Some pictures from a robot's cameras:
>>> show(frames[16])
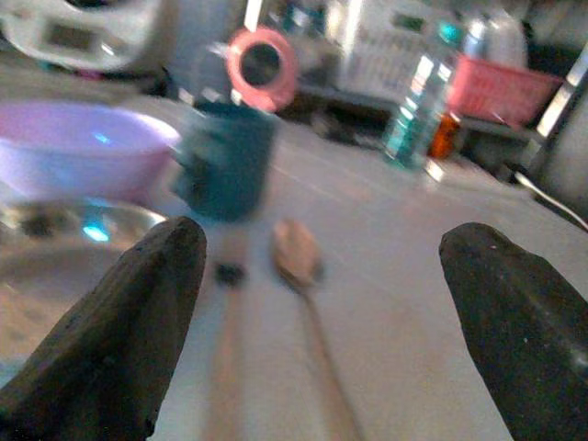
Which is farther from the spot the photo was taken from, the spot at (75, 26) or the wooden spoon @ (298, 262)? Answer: The spot at (75, 26)
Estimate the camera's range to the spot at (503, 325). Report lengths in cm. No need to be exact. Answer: ~7 cm
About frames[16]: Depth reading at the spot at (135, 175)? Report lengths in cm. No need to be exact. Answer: ~26 cm
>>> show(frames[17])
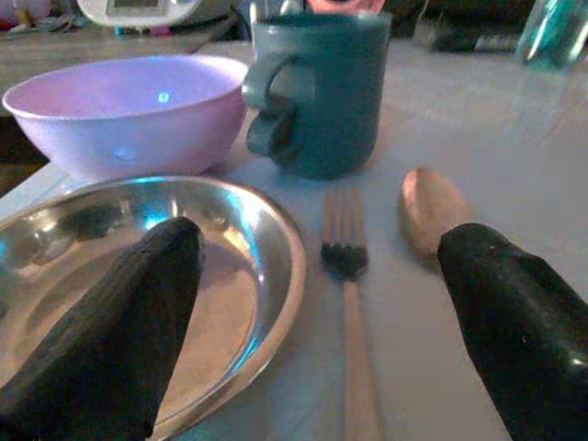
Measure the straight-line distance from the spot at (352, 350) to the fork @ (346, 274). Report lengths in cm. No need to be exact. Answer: ~4 cm
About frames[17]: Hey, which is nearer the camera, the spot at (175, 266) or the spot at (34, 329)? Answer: The spot at (175, 266)
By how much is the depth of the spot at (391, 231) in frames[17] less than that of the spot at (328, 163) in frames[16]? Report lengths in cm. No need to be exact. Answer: 33 cm
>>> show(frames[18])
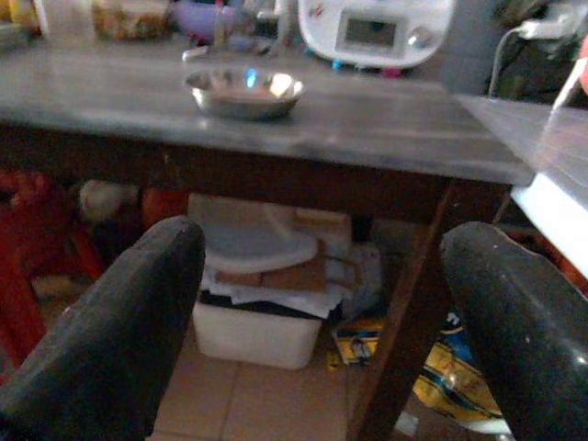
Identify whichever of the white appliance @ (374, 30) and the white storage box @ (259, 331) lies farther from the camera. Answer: The white storage box
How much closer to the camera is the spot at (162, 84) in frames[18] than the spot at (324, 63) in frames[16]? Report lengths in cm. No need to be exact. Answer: 27 cm
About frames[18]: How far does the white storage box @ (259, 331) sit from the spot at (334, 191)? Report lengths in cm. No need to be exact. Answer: ~54 cm
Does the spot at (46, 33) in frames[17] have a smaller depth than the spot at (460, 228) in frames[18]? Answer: No
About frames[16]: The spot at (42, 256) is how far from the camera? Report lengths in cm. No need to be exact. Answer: ~21 cm
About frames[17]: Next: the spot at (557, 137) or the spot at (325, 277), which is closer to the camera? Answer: The spot at (325, 277)
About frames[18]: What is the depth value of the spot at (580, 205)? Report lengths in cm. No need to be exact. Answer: ~28 cm
